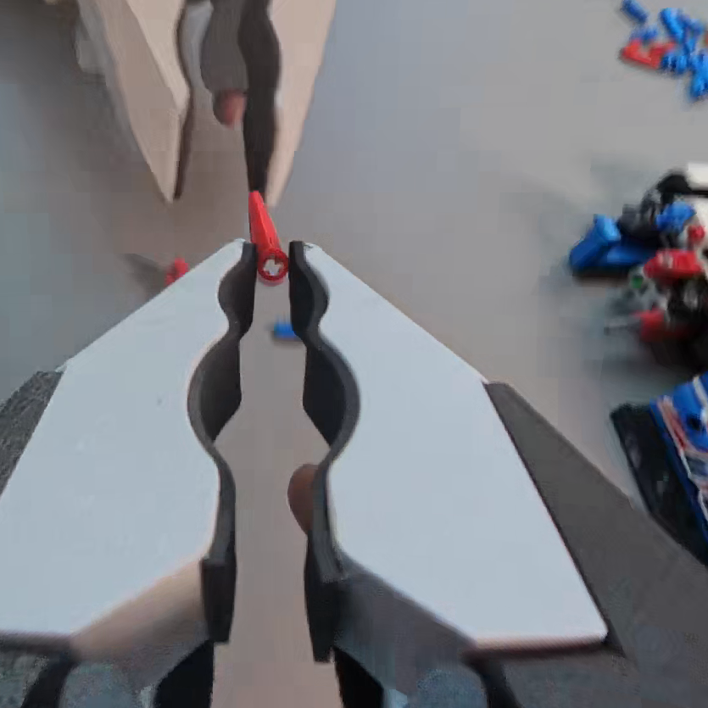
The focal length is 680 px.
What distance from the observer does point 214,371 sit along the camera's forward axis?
3.84 inches

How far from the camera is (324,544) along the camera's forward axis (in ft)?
0.247

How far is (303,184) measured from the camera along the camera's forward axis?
0.250m

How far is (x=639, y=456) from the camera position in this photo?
0.789 ft

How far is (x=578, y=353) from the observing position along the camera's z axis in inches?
10.21

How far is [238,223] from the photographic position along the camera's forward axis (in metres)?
0.233

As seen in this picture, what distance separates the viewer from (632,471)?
0.245 meters
